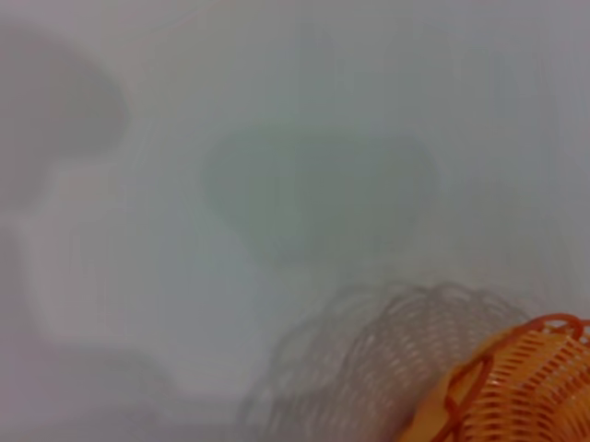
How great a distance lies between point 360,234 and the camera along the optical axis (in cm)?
22.8

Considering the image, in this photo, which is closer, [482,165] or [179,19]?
[179,19]

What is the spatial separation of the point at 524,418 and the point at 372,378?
0.213ft

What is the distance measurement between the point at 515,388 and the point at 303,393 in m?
0.090

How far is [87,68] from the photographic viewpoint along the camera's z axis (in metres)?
0.166

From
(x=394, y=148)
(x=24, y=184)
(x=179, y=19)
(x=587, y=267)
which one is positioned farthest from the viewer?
(x=587, y=267)

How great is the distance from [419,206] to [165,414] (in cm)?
14.4

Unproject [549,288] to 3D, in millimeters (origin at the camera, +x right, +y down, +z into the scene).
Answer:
(146, 37, 318)

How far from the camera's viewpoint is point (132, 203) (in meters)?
0.170

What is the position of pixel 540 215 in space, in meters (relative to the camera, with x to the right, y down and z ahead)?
(0.143, -0.005, 0.321)

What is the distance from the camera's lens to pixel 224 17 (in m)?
0.200

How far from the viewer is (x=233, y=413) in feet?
0.599

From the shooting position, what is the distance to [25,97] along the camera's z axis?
0.154m

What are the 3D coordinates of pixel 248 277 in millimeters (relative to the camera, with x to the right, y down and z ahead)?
(-14, 19, 193)

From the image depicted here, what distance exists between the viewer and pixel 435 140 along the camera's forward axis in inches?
10.54

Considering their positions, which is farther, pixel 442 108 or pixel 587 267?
pixel 587 267

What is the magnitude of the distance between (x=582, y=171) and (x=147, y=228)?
30.1 centimetres

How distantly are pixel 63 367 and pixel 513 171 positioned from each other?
250 millimetres

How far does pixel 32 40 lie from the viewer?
15.7cm

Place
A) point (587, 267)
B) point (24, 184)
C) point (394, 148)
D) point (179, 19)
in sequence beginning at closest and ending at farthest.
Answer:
point (24, 184)
point (179, 19)
point (394, 148)
point (587, 267)

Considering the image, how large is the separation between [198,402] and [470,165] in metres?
0.182

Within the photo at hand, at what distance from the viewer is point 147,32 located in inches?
7.09

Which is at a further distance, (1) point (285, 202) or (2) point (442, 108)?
(2) point (442, 108)
